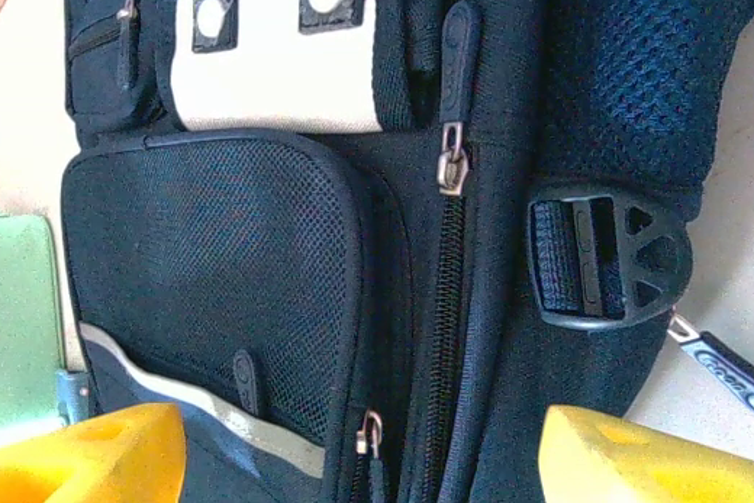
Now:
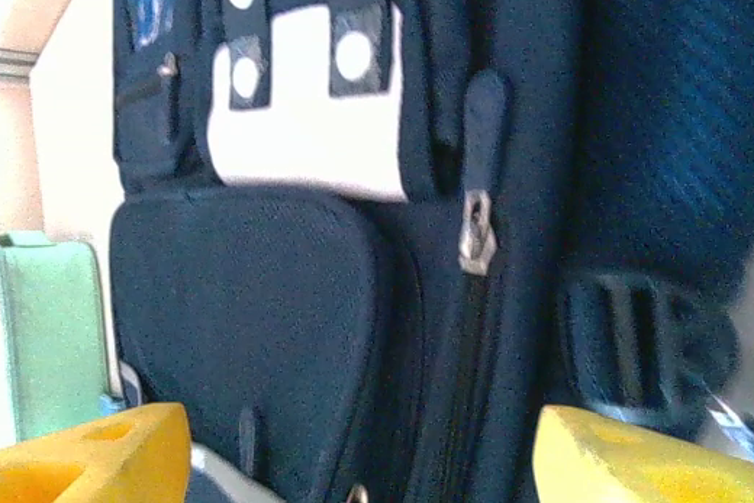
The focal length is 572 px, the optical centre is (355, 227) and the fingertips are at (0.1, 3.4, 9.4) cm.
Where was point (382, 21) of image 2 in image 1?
out of view
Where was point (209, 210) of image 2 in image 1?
[172, 157]
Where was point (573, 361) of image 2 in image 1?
[539, 274]
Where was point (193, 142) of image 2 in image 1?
[154, 87]
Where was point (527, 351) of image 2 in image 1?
[501, 269]
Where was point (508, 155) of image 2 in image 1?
[479, 81]
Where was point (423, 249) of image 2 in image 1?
[399, 177]
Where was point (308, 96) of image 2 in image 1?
[277, 32]
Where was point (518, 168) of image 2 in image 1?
[489, 93]
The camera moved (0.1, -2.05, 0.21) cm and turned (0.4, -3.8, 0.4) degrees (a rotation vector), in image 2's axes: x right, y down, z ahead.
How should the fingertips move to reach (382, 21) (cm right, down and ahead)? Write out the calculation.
Match in image 1: out of view, so can't triangulate
Depth by eye ≈ 16.3 cm
Right of the camera = (x − centre x) × depth / focal length = (382 − 355) × 16.3 / 572 = 0.8 cm
Down from the camera = (y − centre y) × depth / focal length = (21 − 227) × 16.3 / 572 = -5.9 cm
Offset = (right, down, depth) − fingertips = (0.8, -5.9, 16.3) − (0.1, 3.4, 9.4) = (0.7, -9.3, 6.9) cm
Between the fingers? no
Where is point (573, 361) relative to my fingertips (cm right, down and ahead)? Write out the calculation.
Match in image 1: (539, 274)
Lens distortion: small
Without the rotation = (539, 274) rotated by (-0.4, 3.8, -0.4) degrees = (582, 278)
Disparity in y = 278 − 361 = -83 px
Pixels from centre = 278 − 227 = 51 px
Depth = (focal length × move down − pixels from centre × move ahead) / disparity = (572 × (-2.05) − 51 × 0.21) / (-83) = (-1172.6 − 10.71) / (-83) = -1183.31 / (-83) = 14.3 cm
Right of the camera = (x − centre x) × depth / focal length = (573 − 355) × 14.3 / 572 = 5.5 cm
Down from the camera = (y − centre y) × depth / focal length = (361 − 227) × 14.3 / 572 = 3.4 cm
Offset = (right, down, depth) − fingertips = (5.5, 3.4, 14.3) − (0.1, 3.4, 9.4) = (5.4, 0.0, 4.9) cm
Between the fingers? no
